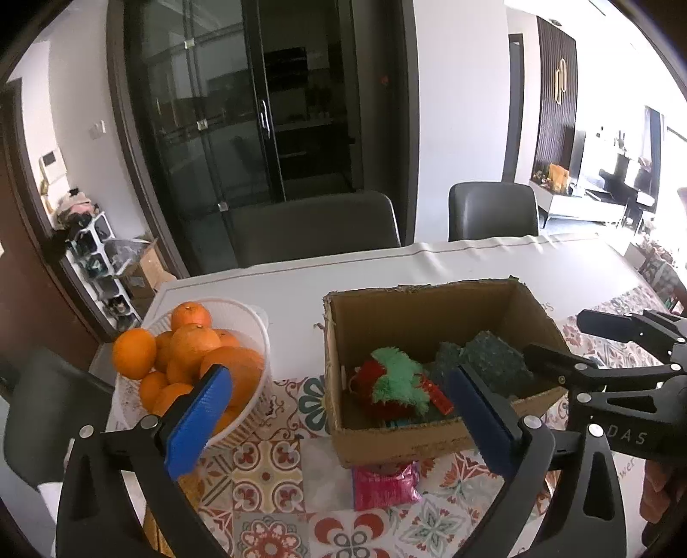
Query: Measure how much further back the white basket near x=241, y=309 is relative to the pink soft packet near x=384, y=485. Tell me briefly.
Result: The white basket near x=241, y=309 is farther by 15.6 cm.
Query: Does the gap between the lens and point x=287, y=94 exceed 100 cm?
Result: yep
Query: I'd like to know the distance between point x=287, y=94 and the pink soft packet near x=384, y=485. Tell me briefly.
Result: Close to 347.5 cm.
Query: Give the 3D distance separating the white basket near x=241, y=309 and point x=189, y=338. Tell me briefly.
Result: Best guess: 10.9 cm.
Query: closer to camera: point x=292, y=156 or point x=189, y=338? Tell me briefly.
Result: Point x=189, y=338, by the look of it.
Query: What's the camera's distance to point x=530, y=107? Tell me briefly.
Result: I'd say 165.7 cm.
